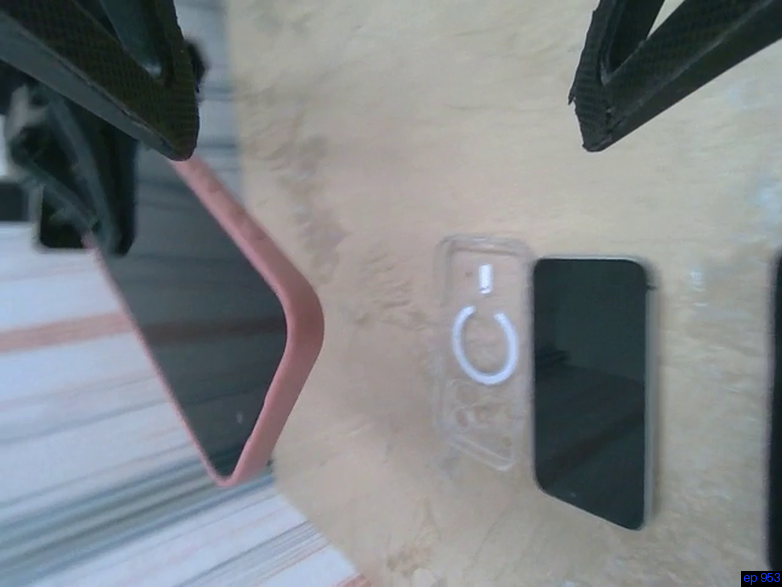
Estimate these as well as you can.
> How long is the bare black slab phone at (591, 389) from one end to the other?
about 14.8 cm
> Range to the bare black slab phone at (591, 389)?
about 26.2 cm
